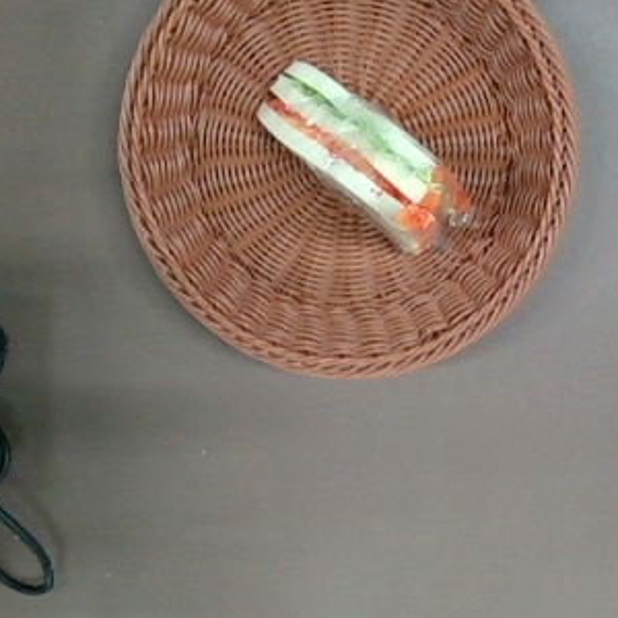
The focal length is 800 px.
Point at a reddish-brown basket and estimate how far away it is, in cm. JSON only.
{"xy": [239, 277], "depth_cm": 56.9}
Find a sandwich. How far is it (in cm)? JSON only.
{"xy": [355, 159], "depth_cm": 46.6}
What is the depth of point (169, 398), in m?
0.607
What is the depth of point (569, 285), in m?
0.590
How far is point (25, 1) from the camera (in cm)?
53.3
